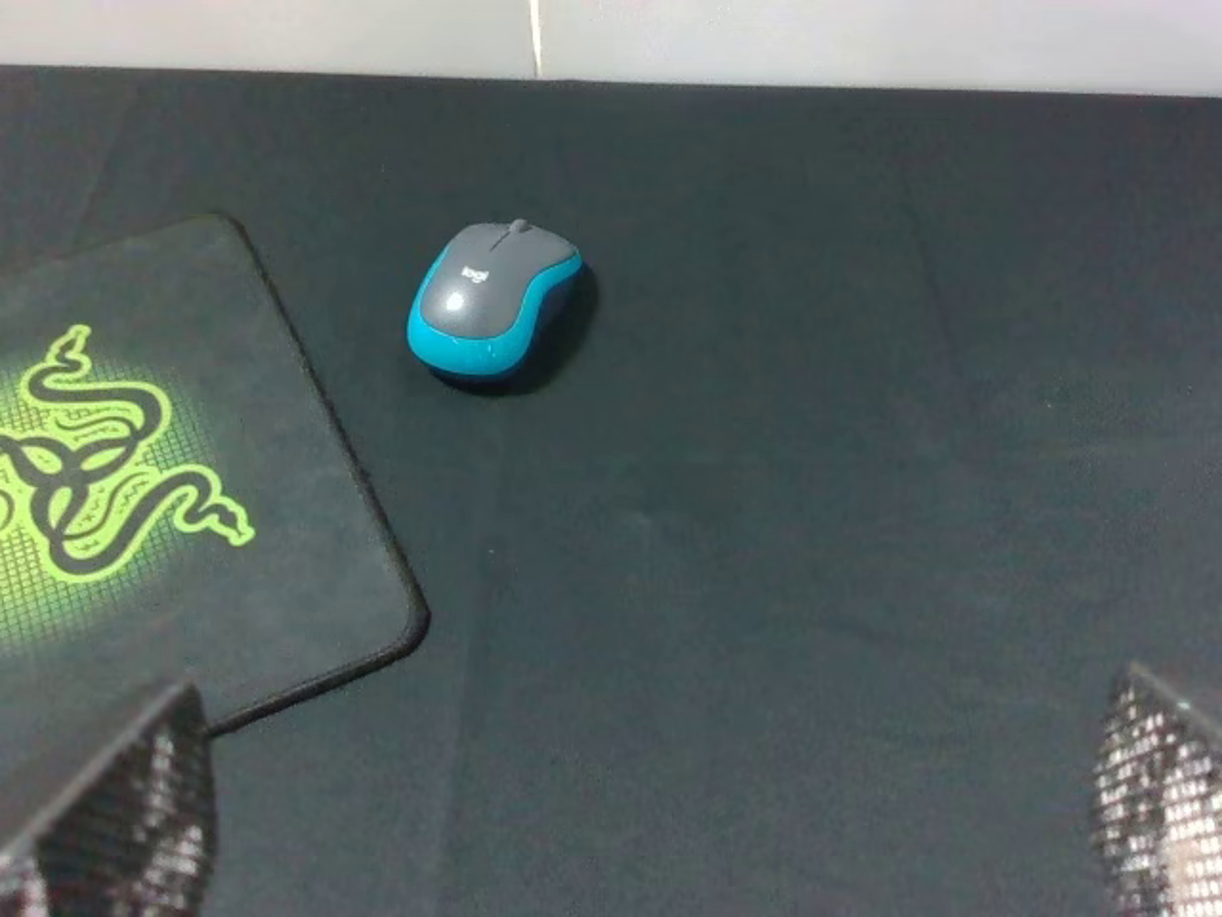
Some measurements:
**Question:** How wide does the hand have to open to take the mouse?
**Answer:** 0.057 metres

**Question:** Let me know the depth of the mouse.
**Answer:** 0.489 metres

